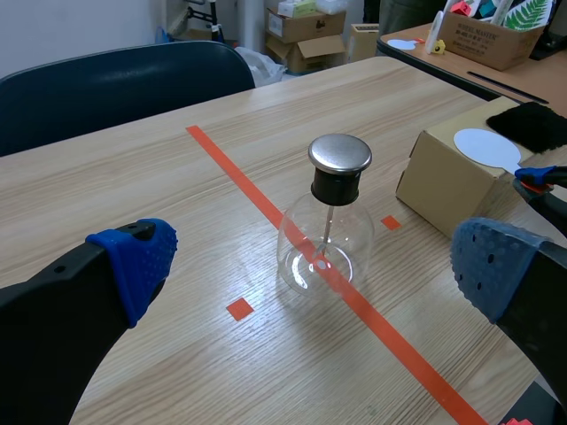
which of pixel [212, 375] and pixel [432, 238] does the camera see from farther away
Pixel [432, 238].

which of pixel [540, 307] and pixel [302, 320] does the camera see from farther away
Pixel [302, 320].

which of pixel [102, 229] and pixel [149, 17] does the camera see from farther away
Pixel [149, 17].

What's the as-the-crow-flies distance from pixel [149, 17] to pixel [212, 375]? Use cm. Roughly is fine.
197 cm.

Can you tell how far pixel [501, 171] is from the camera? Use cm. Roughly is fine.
35 cm.

